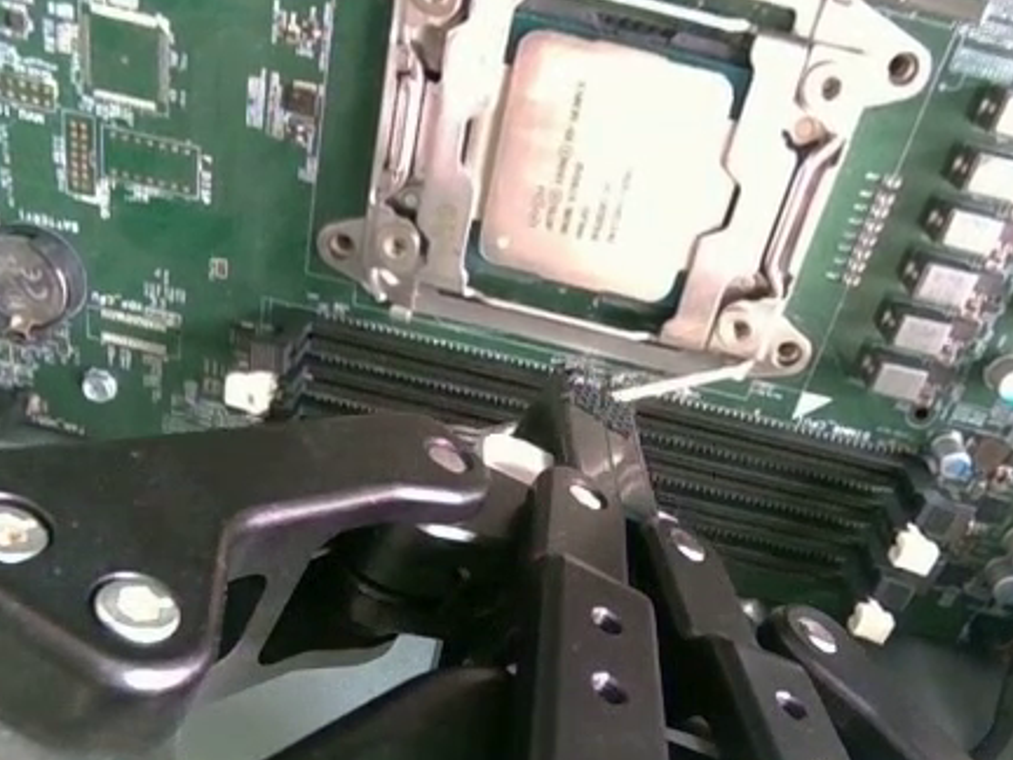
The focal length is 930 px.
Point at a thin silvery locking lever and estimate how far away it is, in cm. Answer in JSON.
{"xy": [695, 376], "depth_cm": 19.4}
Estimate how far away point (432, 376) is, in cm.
20.0
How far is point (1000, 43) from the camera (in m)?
0.157
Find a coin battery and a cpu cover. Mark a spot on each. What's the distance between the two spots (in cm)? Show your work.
Coin battery: at (24, 280), depth ≈ 19.6 cm
Cpu cover: at (427, 151), depth ≈ 17.1 cm
Gap in the image plane ≈ 9.0 cm
Depth gap = 19.6 - 17.1 = 2.5 cm
Distance = √(gap in the image plane² + depth gap²) = √(9.0² + 2.5²) = 9.3 cm
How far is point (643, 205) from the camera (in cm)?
17.1
